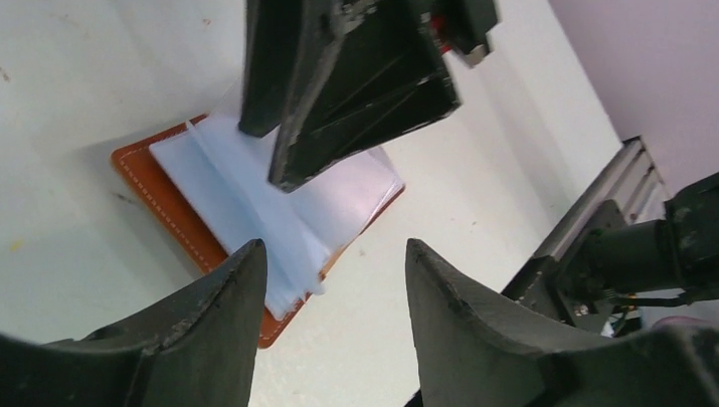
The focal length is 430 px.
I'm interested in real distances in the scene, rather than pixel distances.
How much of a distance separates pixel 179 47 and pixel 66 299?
137 mm

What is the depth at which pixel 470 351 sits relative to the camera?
0.076 meters

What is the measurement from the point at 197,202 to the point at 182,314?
10.5 cm

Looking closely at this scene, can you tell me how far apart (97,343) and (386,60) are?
12.1cm

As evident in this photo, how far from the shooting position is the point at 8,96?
0.555ft

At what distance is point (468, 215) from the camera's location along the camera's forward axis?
1.117 ft

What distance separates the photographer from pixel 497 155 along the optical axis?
393 mm

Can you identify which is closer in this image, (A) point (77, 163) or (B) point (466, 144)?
(A) point (77, 163)

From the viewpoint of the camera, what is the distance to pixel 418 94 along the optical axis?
158 millimetres

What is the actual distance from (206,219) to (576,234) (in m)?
0.377

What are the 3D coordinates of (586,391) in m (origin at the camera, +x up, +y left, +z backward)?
(-0.020, -0.024, -0.047)

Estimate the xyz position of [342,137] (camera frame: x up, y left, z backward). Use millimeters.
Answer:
(26, 7, -168)

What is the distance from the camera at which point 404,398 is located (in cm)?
25.2

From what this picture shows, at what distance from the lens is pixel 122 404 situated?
5.4 centimetres

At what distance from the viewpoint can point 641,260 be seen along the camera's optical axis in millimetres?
386

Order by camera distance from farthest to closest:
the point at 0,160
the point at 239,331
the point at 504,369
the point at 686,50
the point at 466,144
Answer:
the point at 686,50 → the point at 466,144 → the point at 0,160 → the point at 239,331 → the point at 504,369

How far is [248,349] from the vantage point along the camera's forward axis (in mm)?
114

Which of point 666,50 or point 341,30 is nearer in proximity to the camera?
point 341,30

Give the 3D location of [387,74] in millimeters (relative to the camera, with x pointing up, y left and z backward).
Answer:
(45, -10, -151)

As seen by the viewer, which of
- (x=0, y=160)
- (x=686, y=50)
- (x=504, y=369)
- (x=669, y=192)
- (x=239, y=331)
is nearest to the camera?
(x=504, y=369)

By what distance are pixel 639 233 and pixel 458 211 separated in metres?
0.187

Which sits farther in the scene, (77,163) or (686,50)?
(686,50)

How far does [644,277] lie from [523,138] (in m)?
0.163
